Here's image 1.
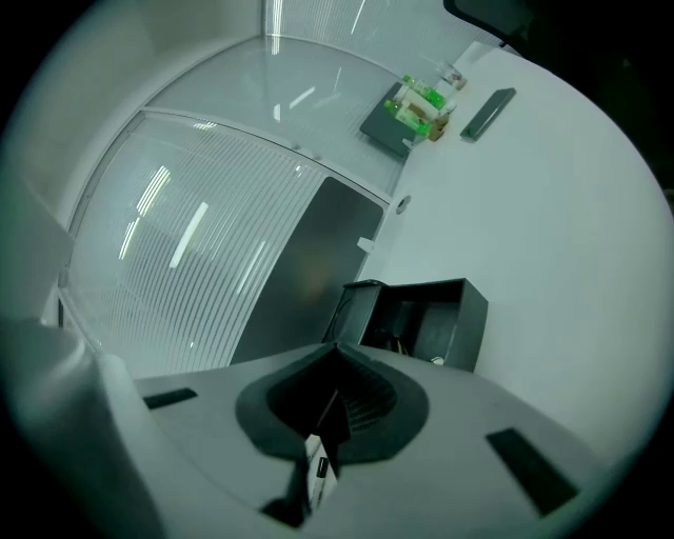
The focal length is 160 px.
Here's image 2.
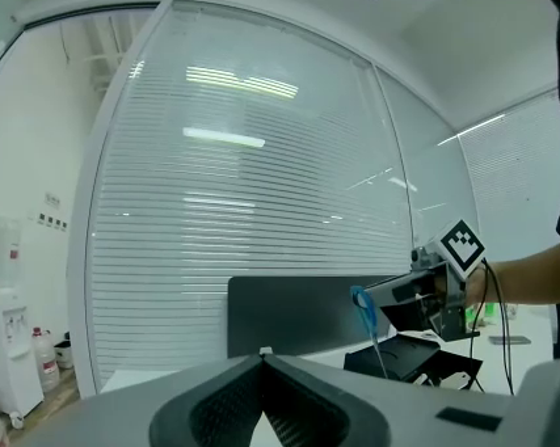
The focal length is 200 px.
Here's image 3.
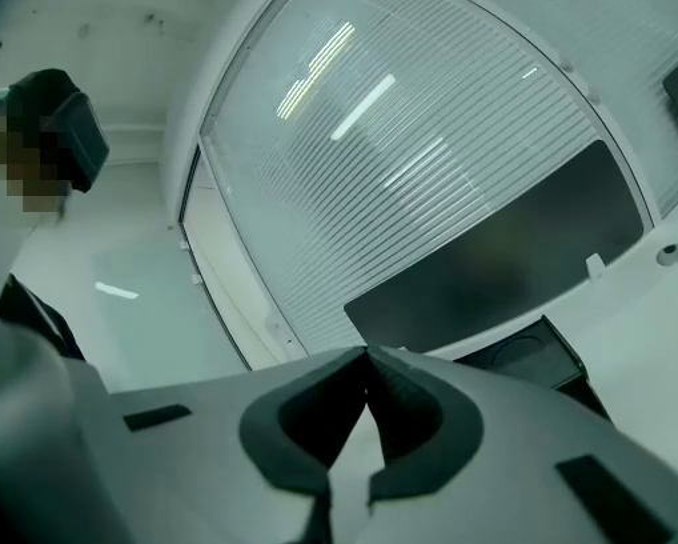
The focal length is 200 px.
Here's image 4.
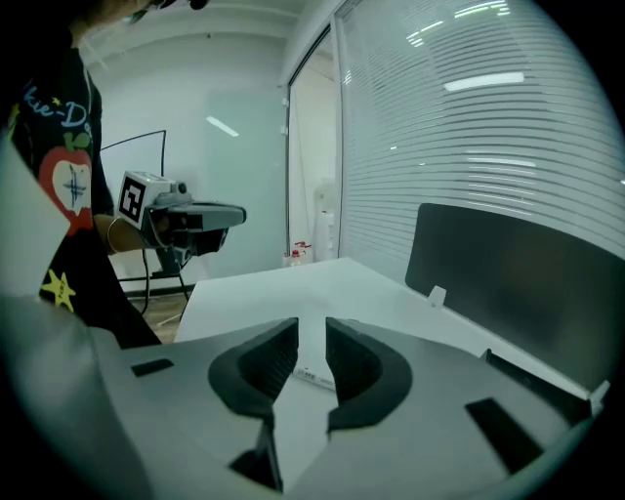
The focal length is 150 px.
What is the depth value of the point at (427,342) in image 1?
About 0.171 m from the camera.
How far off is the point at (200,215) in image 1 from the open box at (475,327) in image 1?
It comes to 0.707 m.
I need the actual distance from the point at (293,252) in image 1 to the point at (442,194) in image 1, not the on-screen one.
Straight line: 0.407 m.
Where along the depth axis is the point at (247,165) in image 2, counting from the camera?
I'd say 0.605 m.
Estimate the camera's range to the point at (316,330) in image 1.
Around 0.460 m.
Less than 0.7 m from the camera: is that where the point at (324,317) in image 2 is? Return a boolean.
true
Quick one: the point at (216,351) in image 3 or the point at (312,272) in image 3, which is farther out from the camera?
The point at (216,351) in image 3 is deeper.
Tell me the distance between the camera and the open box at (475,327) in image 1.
Its depth is about 0.108 m.
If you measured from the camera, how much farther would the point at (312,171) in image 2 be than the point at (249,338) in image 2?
Close to 0.254 m.
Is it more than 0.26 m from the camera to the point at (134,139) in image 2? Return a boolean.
true
